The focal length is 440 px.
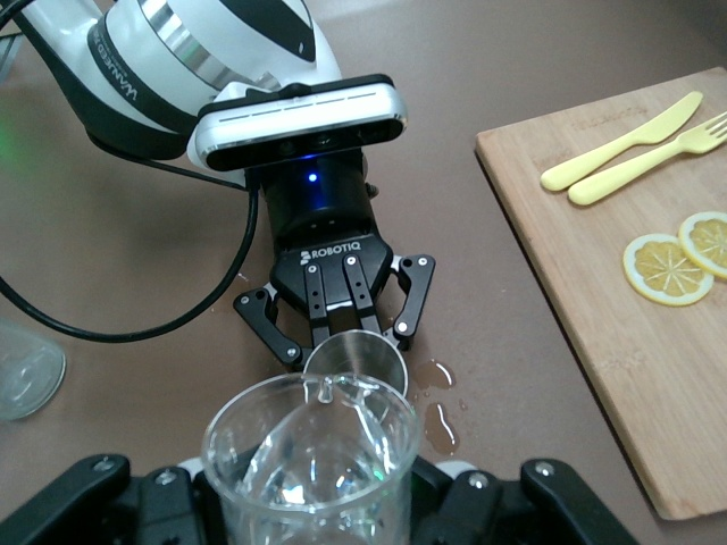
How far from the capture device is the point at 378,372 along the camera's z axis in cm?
21.1

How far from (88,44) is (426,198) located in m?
0.28

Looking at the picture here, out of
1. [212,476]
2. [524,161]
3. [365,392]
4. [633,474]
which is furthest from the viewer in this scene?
[524,161]

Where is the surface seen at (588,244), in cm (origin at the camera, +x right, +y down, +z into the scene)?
(17.2, -2.3, 33.7)

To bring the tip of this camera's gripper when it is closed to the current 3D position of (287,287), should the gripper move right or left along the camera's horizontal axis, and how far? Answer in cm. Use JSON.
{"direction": "left", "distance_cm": 3.6}

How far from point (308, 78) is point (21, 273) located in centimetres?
37.5

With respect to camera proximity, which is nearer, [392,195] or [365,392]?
[365,392]

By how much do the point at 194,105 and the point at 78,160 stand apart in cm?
32.4

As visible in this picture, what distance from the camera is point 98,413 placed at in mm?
355

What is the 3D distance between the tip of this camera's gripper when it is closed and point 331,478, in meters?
0.03

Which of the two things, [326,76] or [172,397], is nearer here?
[326,76]

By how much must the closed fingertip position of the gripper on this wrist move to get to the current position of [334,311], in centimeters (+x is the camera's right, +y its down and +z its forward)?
(-0.8, -3.8, 9.1)

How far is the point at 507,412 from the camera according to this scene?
30.5cm

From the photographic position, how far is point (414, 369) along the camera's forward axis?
0.33 metres

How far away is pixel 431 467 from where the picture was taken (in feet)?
0.39

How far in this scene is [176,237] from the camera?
0.43 metres

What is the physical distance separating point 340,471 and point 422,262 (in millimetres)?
160

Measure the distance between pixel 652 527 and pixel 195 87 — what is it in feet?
1.29

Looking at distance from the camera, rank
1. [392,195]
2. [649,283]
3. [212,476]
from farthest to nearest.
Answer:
1. [392,195]
2. [649,283]
3. [212,476]

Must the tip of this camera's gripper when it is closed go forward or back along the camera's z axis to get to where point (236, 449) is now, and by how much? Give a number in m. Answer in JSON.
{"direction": "back", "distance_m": 0.038}

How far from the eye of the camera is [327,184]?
10.64 inches

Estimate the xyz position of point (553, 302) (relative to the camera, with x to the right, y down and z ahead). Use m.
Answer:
(0.140, 0.021, 0.328)

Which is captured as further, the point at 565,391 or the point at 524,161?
the point at 524,161

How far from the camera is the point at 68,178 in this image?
1.666ft

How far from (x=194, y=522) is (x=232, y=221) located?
0.37 meters

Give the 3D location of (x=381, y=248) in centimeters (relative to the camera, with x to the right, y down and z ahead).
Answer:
(0.9, -1.6, 27.5)

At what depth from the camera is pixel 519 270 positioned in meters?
0.36
